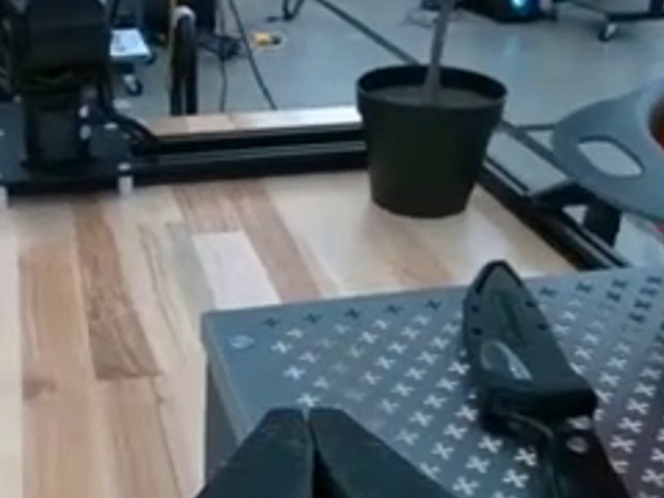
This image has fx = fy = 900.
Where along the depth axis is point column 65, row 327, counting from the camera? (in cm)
approx. 56.9 cm
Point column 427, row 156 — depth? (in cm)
approx. 72.4 cm
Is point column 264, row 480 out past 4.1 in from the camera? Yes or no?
no
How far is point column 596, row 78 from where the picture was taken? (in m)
approx. 4.275 m
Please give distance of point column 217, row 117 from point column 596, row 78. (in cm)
approx. 363.8 cm
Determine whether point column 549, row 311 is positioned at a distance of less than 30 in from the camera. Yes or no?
yes
